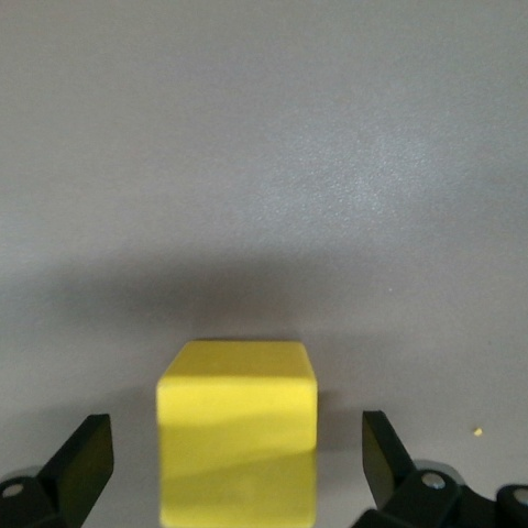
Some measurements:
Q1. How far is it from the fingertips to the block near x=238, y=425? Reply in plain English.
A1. The gap is 3.2 centimeters.

